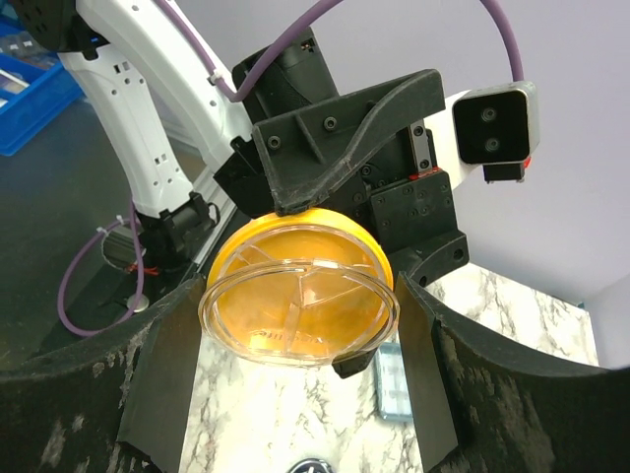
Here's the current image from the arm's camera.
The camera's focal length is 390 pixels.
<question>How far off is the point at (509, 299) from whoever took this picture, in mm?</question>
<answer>759 mm.</answer>
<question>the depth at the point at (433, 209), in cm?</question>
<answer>23.6 cm.</answer>
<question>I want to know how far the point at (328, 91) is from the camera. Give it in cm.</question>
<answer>26.9 cm.</answer>
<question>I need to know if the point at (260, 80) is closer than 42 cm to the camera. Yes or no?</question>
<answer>Yes.</answer>
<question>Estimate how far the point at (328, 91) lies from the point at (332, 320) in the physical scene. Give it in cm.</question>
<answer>17.5 cm.</answer>
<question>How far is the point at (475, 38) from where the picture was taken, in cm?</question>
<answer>52.8 cm.</answer>
